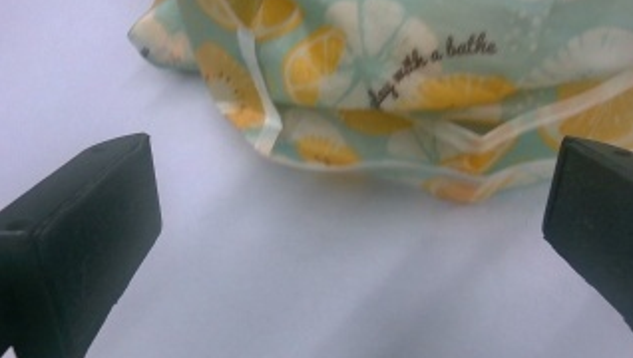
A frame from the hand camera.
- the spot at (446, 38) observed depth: 12.0cm
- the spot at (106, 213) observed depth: 7.6cm
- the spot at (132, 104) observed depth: 20.9cm
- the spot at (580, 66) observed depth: 11.6cm
